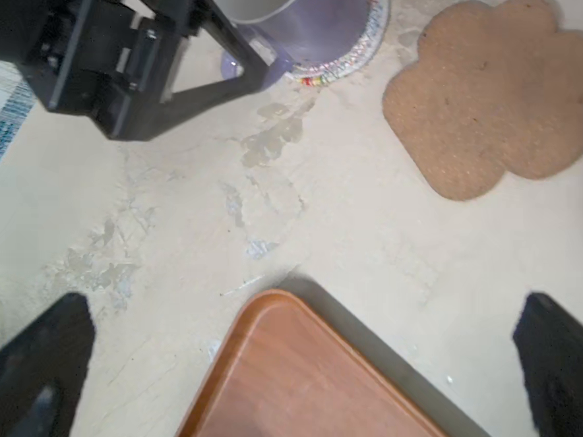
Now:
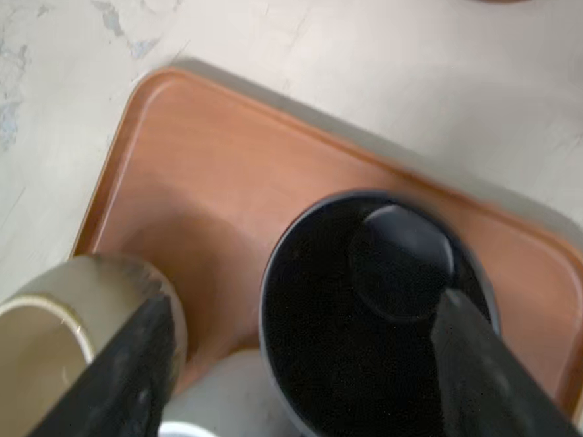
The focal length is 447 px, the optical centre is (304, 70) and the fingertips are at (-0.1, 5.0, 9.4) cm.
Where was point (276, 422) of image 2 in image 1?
out of view
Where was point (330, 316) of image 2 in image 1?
out of view
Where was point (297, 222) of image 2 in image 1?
out of view
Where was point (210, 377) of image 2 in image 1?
out of view
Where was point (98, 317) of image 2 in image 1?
out of view
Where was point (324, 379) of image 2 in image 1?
out of view
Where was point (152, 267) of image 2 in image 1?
out of view
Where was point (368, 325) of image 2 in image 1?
out of view
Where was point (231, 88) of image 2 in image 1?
[346, 338]
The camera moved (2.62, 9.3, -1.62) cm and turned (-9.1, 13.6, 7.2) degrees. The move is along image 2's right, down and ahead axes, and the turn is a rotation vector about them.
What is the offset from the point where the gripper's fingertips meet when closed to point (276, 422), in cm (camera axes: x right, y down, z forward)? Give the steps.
In image 1: out of view, so can't triangulate
Estimated depth ≈ 20.6 cm
Right of the camera ≈ -1.3 cm
Down from the camera ≈ 15.2 cm
From the fingertips = (right, down, depth) − fingertips = (-1.3, 15.2, 20.6) − (-0.1, 5.0, 9.4) = (-1.2, 10.2, 11.2) cm
Between the fingers? no
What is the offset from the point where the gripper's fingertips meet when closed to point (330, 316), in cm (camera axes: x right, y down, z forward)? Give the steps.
In image 1: out of view, so can't triangulate
Estimated depth ≈ 22.5 cm
Right of the camera ≈ 1.3 cm
Down from the camera ≈ 11.6 cm
From the fingertips = (right, down, depth) − fingertips = (1.3, 11.6, 22.5) − (-0.1, 5.0, 9.4) = (1.4, 6.6, 13.1) cm
Between the fingers? no
